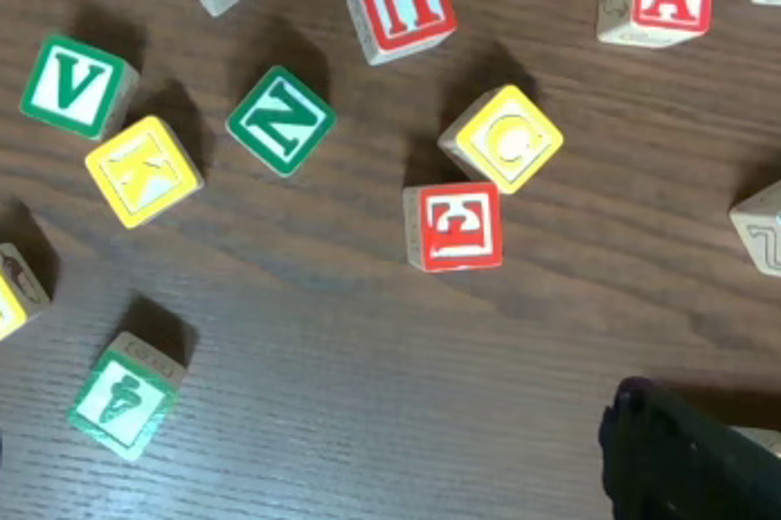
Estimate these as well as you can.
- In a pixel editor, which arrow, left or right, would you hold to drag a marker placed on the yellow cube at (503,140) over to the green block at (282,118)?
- left
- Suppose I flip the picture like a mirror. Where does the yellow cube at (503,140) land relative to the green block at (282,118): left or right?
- left
